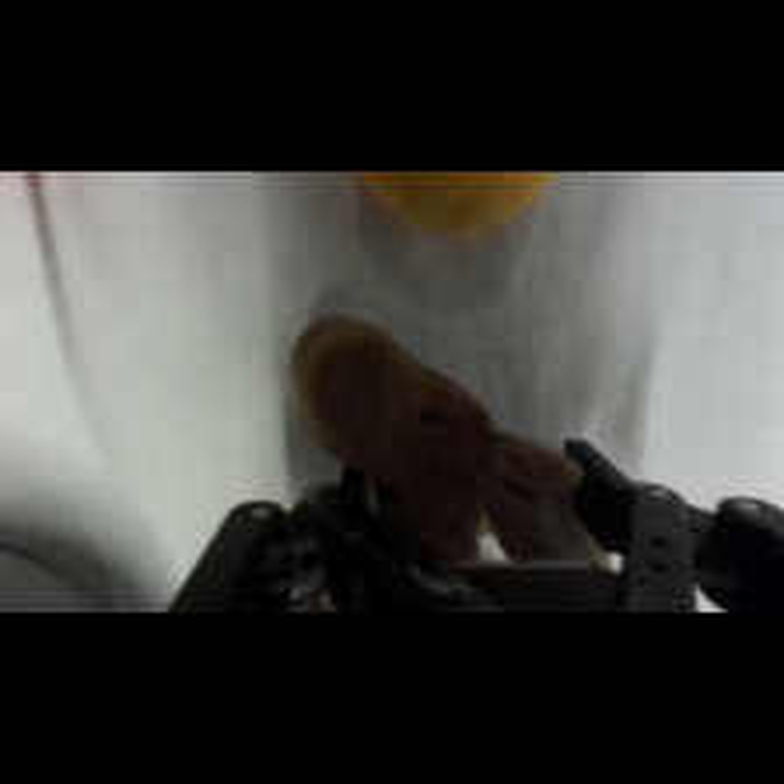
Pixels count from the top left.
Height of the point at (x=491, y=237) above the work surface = 0 in.
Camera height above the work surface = 6 in.
